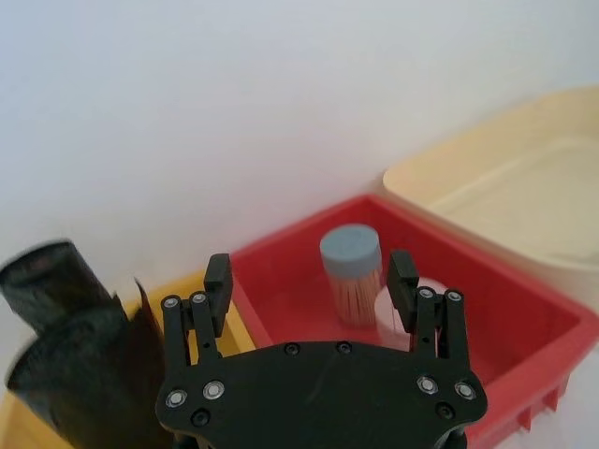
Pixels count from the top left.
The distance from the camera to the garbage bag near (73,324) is 16.4 cm.
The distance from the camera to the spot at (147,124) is 29.6 cm.
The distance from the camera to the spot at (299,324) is 34.8 cm.
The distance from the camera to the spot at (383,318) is 23.1 cm.
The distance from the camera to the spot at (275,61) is 33.1 cm.
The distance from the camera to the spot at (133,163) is 29.9 cm.
